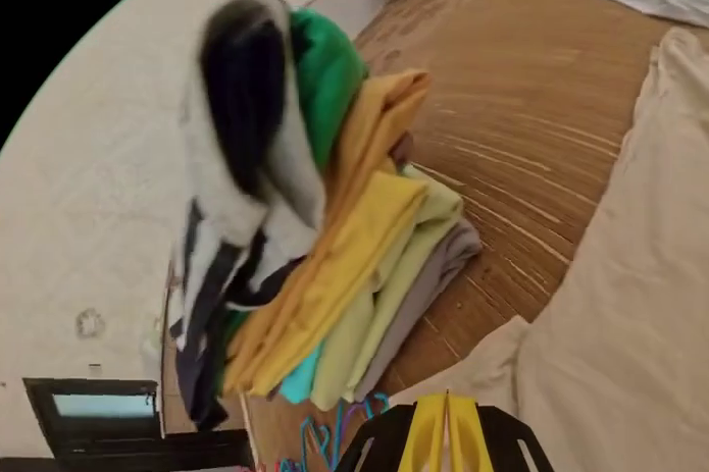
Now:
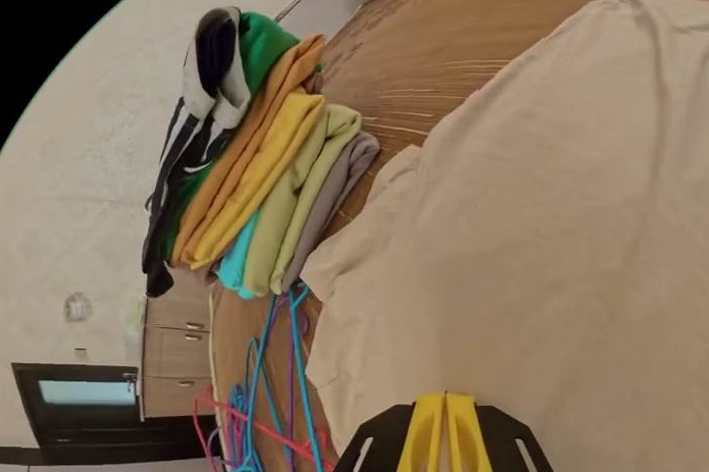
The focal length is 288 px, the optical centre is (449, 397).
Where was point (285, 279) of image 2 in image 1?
[359, 389]
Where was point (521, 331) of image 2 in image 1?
out of view
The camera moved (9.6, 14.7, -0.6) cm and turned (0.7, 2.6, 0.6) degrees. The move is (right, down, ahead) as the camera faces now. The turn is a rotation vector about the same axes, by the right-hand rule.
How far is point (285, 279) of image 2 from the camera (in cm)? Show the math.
Same point in image 1: (359, 389)
Lens distortion: too large to triangulate
Depth ≈ 31.8 cm
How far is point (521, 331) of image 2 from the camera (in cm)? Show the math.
Same point in image 1: out of view, so can't triangulate
Depth ≈ 14.5 cm
